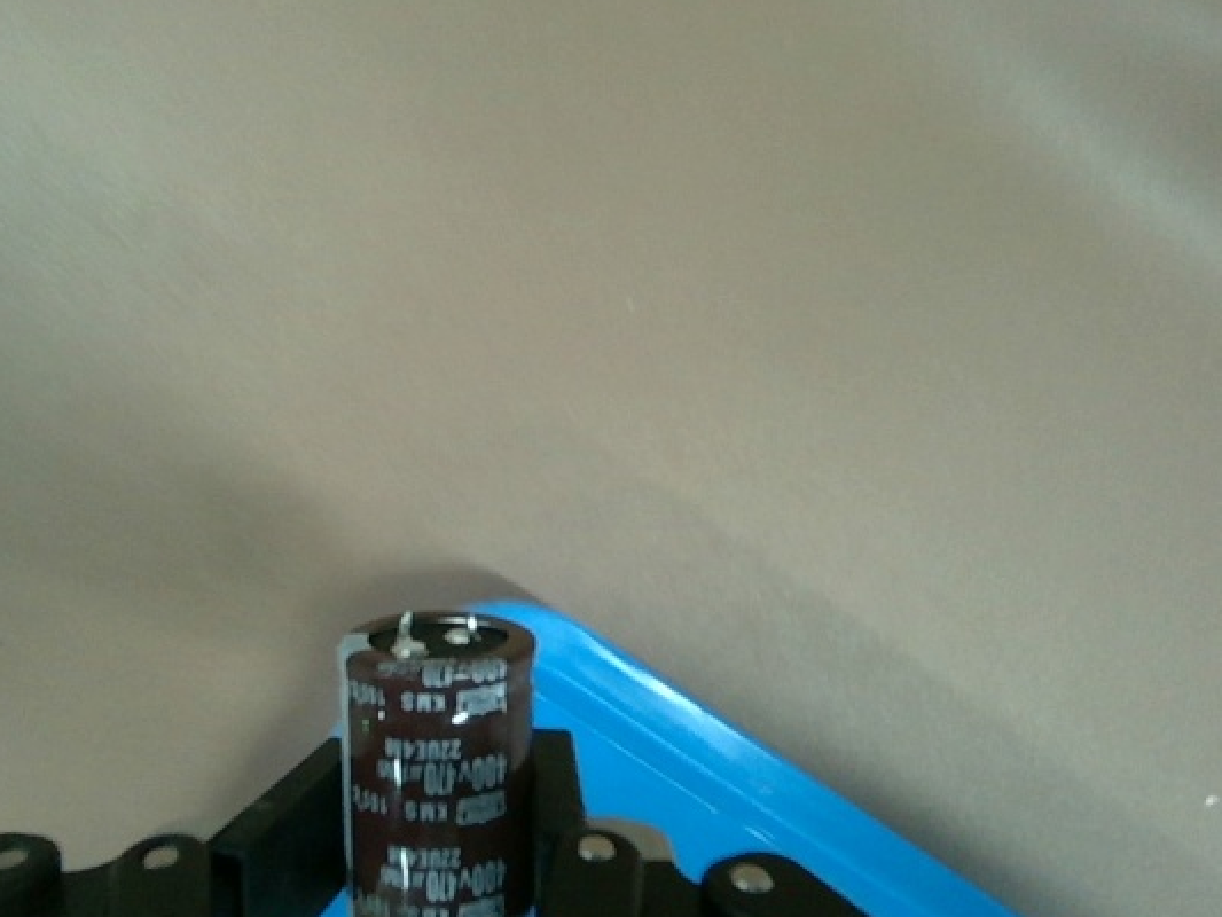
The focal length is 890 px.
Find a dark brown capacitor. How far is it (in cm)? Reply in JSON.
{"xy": [436, 787], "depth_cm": 12.7}
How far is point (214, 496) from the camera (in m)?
0.23
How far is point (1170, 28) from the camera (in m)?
0.25
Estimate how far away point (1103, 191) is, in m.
0.25
